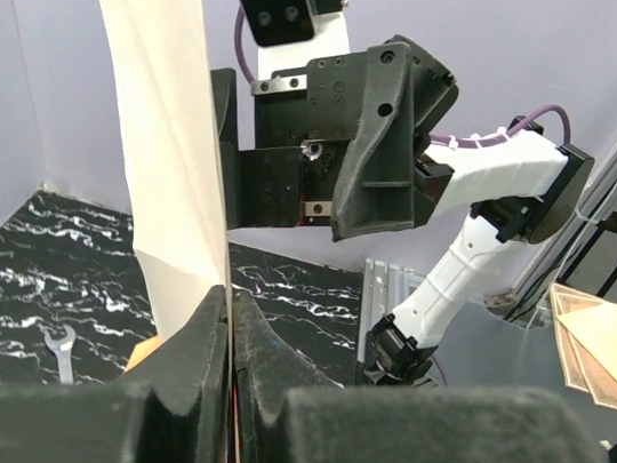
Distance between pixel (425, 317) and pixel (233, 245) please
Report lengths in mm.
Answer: 440 millimeters.
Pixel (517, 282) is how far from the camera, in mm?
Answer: 1012 millimeters.
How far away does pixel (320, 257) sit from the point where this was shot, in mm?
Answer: 1026 millimeters.
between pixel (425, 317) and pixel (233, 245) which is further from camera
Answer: Pixel (233, 245).
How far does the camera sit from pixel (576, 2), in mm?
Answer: 711 millimeters.
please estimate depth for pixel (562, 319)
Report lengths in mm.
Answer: 1025 millimeters.
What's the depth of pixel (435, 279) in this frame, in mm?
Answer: 695 millimeters.
